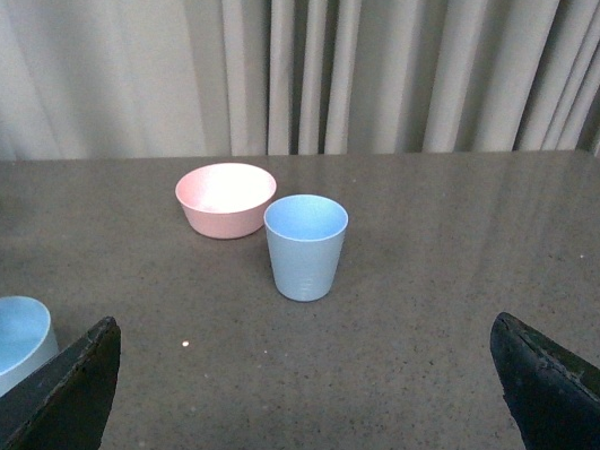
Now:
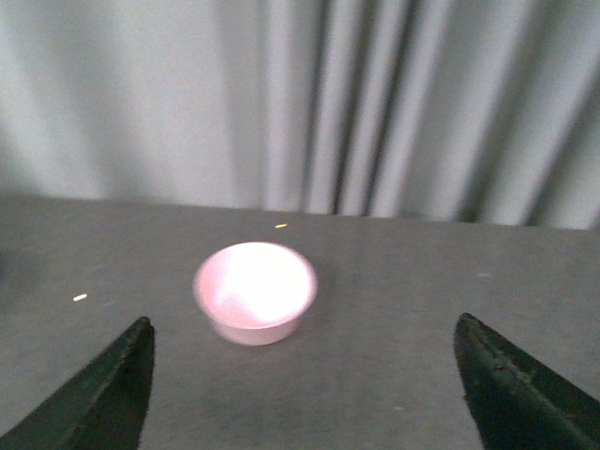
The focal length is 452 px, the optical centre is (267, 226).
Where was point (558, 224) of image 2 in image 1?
[482, 148]
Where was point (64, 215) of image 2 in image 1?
[50, 171]
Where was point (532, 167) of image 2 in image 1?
[453, 97]
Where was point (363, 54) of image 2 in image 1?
[303, 2]
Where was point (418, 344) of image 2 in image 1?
[368, 230]
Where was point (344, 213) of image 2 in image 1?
[301, 153]
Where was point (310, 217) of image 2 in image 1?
[273, 157]
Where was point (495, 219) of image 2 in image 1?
[429, 149]
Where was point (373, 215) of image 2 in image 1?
[327, 153]
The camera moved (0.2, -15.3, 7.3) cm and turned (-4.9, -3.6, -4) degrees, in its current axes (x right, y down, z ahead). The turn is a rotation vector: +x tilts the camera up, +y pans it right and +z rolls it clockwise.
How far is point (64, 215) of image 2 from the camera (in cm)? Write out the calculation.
In image 1: (50, 171)
Lens distortion: small
With the camera's turn undone = (50, 171) rotated by (4.9, 3.6, 4) degrees = (87, 119)
Parallax in y = 119 - 215 = -96 px
Pixels from centre = 119 - 226 = -107 px
Depth = (focal length × move down - pixels from centre × move ahead) / parallax = (452 × (-15.3) - (-107) × 7.3) / (-96) = (-6915.6 - (-781.1)) / (-96) = -6134.5 / (-96) = 63.9 cm
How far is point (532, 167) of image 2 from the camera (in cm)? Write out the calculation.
In image 1: (453, 97)
Lens distortion: small
With the camera's turn undone = (453, 97) rotated by (4.9, 3.6, 4) degrees = (504, 65)
Parallax in y = 65 - 167 = -102 px
Pixels from centre = 65 - 226 = -161 px
Depth = (focal length × move down - pixels from centre × move ahead) / parallax = (452 × (-15.3) - (-161) × 7.3) / (-102) = (-6915.6 - (-1175.3)) / (-102) = -5740.3 / (-102) = 56.3 cm
